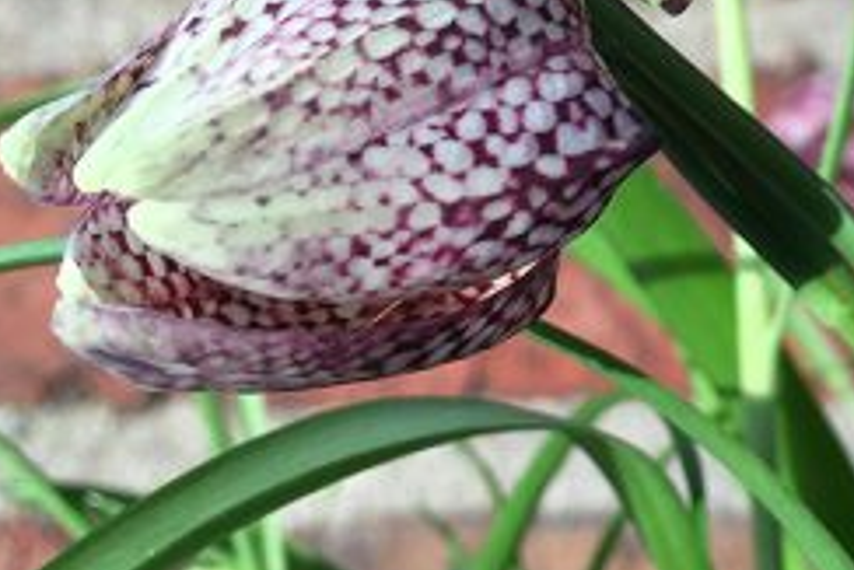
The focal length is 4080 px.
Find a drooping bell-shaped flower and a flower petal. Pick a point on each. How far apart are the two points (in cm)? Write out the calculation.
Drooping bell-shaped flower: at (337, 159), depth ~ 29.1 cm
Flower petal: at (334, 50), depth ~ 29.2 cm
Gap in the image plane ~ 0.8 cm
Depth gap = 29.2 - 29.1 = 0.1 cm
Straight-line distance = sqrt(gap in the image plane**2 + depth gap**2) = sqrt(0.8**2 + 0.1**2) = 0.8 cm
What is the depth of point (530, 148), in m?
0.295
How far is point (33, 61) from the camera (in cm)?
54.6
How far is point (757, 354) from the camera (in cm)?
38.9
